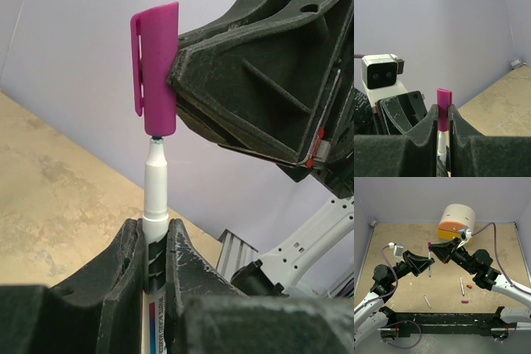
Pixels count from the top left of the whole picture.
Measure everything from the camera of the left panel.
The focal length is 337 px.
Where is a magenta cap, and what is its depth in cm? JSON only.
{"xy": [156, 69], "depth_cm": 10.5}
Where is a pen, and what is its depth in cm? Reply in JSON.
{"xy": [155, 186], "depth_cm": 11.8}
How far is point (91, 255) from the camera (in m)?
0.587
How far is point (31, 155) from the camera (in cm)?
72.6
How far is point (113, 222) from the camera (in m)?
0.685
